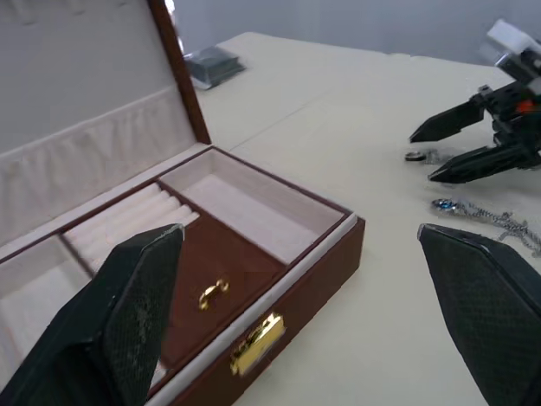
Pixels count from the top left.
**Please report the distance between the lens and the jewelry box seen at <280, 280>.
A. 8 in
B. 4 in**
A

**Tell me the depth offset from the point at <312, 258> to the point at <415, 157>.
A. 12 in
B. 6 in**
B

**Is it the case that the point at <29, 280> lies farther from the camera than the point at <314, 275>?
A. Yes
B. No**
A

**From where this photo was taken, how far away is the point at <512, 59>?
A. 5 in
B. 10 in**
B

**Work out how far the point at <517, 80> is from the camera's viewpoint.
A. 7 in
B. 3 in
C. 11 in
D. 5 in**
C

